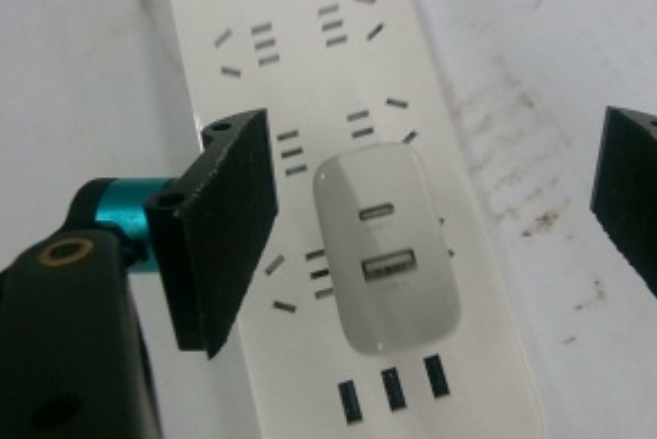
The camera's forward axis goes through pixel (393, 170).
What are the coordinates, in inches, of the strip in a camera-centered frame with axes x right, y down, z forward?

(-1.5, -2.1, 7.0)

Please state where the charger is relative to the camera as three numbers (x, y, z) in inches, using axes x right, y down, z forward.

(-0.1, 1.0, 6.2)

